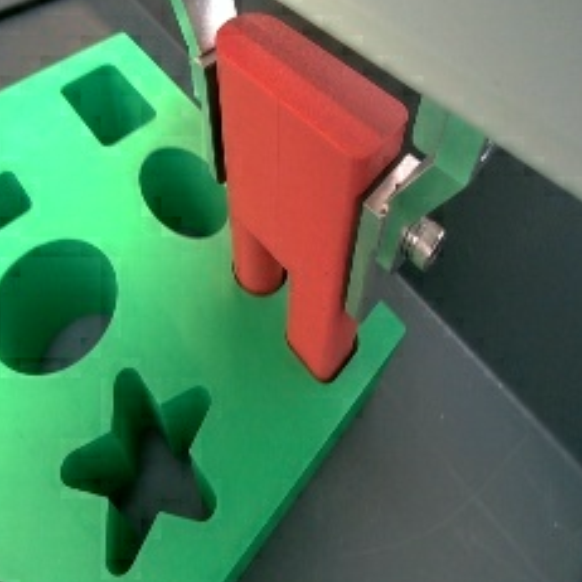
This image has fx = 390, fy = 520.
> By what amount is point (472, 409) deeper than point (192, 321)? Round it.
The difference in camera distance, point (472, 409) minus point (192, 321), is 5 cm.
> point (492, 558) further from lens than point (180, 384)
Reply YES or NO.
YES
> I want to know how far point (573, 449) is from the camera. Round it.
The camera is separated from point (573, 449) by 22 cm.
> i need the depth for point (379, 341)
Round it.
Measured from the camera, point (379, 341) is 18 cm away.
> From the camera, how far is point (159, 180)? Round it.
Looking through the camera, point (159, 180) is about 22 cm away.
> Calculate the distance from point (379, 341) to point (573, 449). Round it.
Taking depth into account, point (379, 341) and point (573, 449) are 13 cm apart.
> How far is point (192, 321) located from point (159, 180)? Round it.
Straight-line distance, point (192, 321) to point (159, 180): 9 cm.
